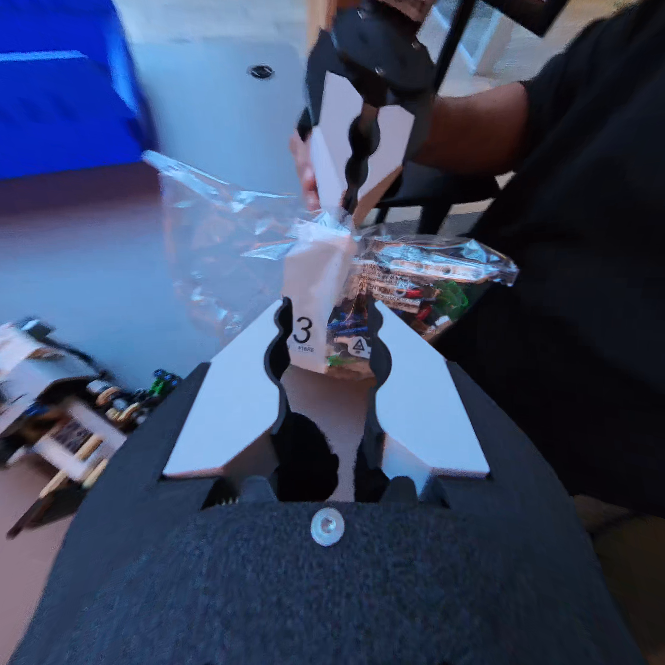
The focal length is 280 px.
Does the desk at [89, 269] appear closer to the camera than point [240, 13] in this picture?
yes
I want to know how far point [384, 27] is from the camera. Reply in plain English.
In camera coordinates, point [384, 27] has a depth of 7.3 inches.
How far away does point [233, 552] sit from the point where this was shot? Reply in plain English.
Point [233, 552] has a depth from the camera of 1.8 inches.
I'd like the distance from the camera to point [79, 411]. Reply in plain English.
The camera sees point [79, 411] at a depth of 7.1 inches.
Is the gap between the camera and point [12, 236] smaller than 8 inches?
no
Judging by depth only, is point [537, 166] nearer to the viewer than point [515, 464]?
no
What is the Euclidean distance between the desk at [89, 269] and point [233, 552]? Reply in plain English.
The real-world distance between the desk at [89, 269] and point [233, 552] is approximately 12.8 inches.
